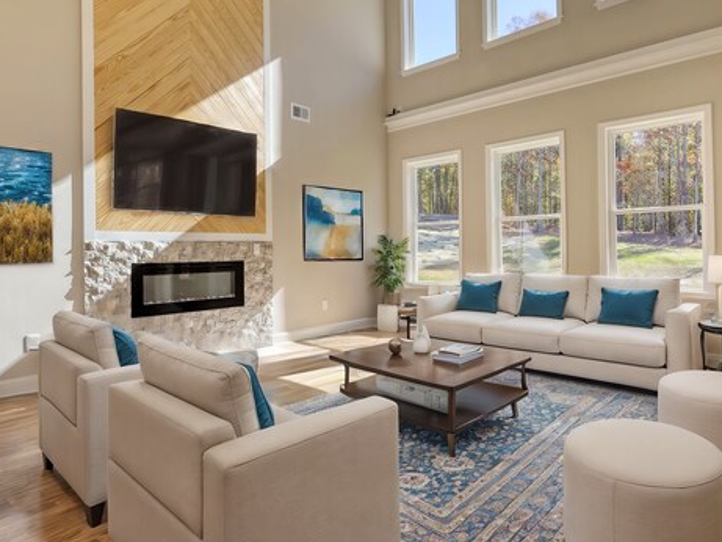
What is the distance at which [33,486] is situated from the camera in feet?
8.26

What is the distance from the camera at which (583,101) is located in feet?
17.3

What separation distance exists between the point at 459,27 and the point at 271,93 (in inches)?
113

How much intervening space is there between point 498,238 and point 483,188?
2.31ft

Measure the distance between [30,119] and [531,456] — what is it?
4.67 metres

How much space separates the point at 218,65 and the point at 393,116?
2870mm

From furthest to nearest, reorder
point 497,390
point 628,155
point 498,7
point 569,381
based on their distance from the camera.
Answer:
point 498,7 → point 628,155 → point 569,381 → point 497,390

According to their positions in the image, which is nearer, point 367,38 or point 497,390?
point 497,390

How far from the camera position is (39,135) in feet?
13.3

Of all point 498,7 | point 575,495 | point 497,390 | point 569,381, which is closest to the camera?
point 575,495

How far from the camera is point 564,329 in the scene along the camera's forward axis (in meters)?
4.35

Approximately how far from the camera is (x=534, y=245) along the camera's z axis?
5.95 m

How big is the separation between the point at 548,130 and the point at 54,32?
5208 millimetres

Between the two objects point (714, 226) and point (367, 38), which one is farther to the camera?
point (367, 38)

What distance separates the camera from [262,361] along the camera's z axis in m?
5.21

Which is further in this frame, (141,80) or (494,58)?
(494,58)

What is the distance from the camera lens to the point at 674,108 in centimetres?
462

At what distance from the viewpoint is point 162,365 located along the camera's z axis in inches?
67.0

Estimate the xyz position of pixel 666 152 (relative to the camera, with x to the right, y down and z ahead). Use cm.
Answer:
(315, -123, 480)

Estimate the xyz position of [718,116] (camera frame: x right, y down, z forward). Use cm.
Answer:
(338, -147, 438)

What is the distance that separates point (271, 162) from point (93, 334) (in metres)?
3.89

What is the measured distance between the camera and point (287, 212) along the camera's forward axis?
19.8 ft

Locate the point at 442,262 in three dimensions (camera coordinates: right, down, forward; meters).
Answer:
(1.20, -0.14, 6.96)
